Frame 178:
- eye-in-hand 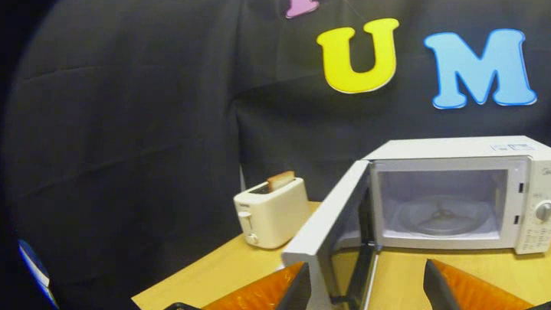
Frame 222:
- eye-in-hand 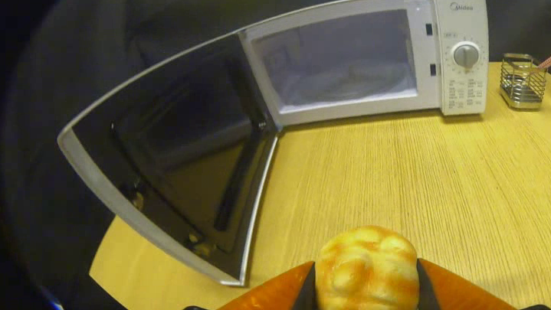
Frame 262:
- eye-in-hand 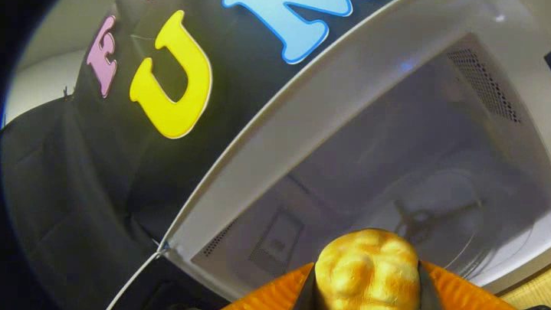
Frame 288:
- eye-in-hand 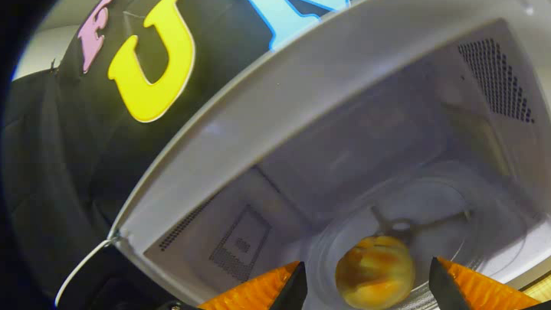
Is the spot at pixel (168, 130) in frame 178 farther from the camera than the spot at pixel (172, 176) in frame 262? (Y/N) Y
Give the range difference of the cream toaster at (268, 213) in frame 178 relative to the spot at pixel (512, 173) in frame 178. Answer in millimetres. Approx. 328mm
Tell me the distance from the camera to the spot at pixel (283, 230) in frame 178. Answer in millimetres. Approx. 643mm
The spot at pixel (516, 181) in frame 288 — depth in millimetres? Approx. 127mm
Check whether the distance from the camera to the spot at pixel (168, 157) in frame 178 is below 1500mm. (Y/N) Y
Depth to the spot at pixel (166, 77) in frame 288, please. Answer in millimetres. Approx. 511mm
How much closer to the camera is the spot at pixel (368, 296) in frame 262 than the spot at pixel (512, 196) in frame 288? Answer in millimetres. 42mm
